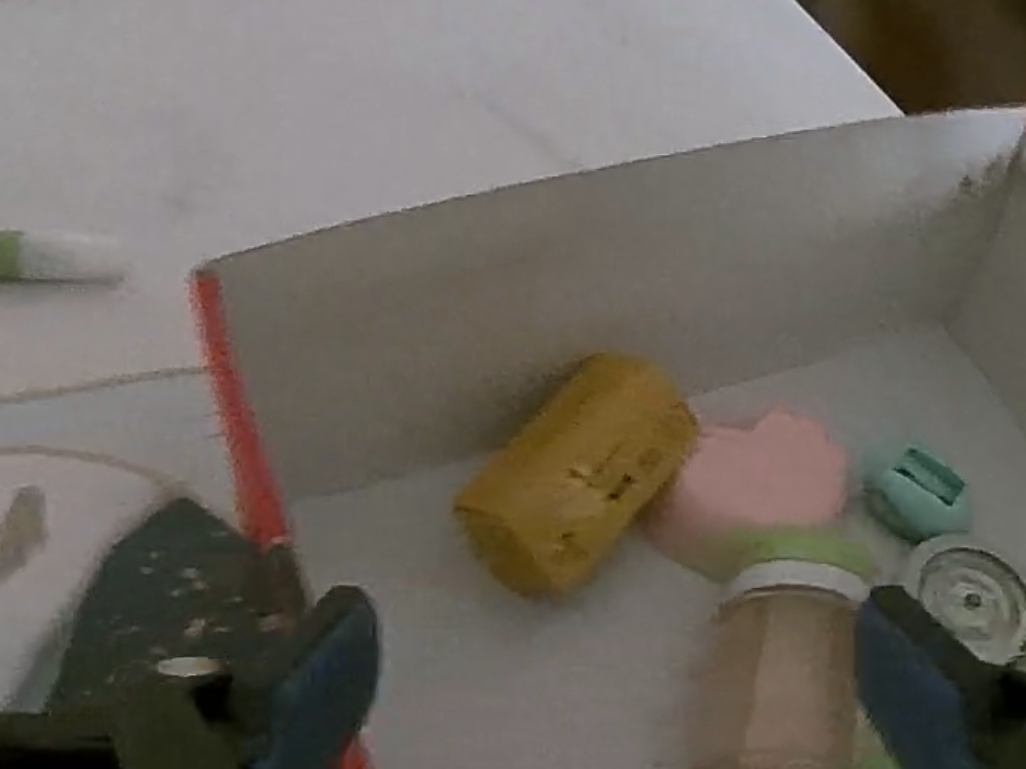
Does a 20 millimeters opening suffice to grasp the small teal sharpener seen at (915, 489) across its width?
no
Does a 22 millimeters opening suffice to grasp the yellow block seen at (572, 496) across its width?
no
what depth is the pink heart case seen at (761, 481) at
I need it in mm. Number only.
345
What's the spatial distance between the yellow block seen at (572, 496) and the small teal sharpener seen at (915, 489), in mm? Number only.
115
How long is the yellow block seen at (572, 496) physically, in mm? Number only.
78
